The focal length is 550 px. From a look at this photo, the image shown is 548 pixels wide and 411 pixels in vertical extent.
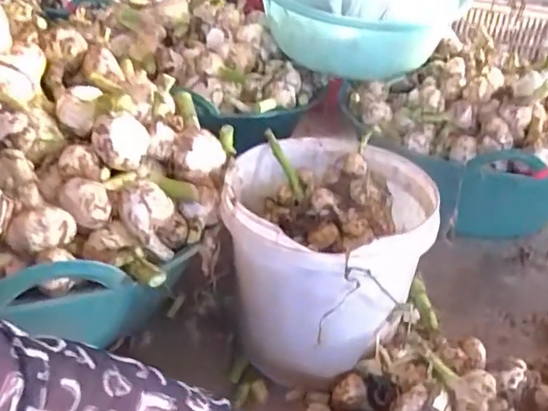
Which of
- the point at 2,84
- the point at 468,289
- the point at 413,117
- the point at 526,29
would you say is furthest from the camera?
the point at 526,29

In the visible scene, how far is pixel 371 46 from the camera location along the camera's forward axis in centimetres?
93.4

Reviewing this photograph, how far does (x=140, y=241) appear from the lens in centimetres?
58.6

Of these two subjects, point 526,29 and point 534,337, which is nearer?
point 534,337

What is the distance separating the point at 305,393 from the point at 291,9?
0.602 meters

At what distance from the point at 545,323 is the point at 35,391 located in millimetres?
745

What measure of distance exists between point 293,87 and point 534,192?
0.455m

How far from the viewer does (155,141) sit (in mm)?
645

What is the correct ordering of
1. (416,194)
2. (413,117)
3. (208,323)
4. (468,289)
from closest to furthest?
1. (416,194)
2. (208,323)
3. (468,289)
4. (413,117)

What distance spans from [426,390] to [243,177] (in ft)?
1.114

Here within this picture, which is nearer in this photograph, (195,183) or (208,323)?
(195,183)

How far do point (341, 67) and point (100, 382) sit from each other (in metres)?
0.836

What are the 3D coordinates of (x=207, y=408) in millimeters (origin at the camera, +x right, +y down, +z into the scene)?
(-50, 153, 407)

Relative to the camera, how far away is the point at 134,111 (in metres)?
0.643

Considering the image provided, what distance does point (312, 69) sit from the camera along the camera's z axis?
1.069 metres

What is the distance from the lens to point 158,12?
42.41 inches

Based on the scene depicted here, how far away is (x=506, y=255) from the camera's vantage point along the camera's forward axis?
93.6 centimetres

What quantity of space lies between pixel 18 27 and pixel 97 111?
157 mm

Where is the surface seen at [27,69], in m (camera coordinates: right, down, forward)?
(-0.263, -0.145, 0.627)

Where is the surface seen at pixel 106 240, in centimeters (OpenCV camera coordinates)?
(-17.3, 3.7, 58.5)

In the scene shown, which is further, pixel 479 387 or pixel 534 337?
pixel 534 337

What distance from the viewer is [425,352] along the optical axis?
23.03 inches

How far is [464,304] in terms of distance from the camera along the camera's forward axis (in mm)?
827
